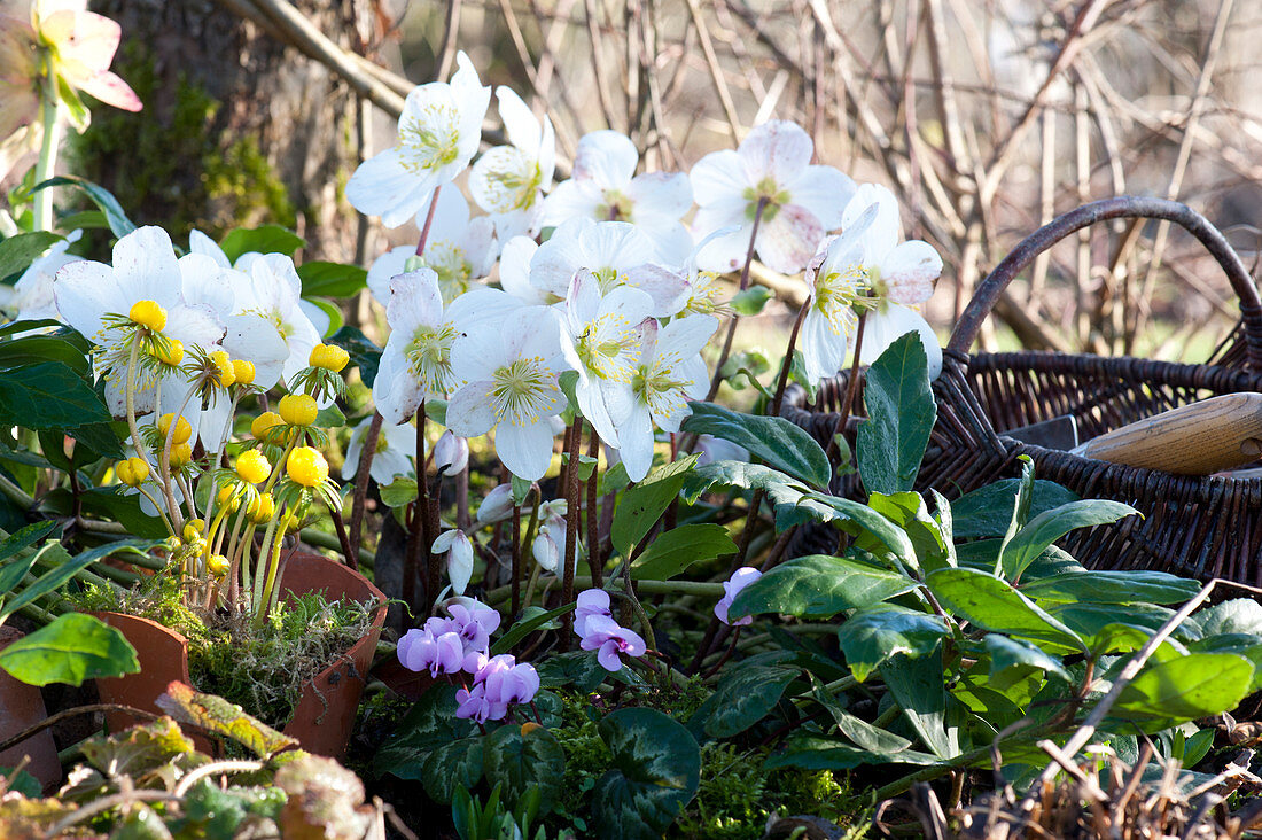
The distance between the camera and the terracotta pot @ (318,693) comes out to five hundred seven millimetres.
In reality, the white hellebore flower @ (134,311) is seventy-one millimetres wide.
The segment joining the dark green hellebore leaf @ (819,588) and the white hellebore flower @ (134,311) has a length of two hundred eighty-five millimetres.
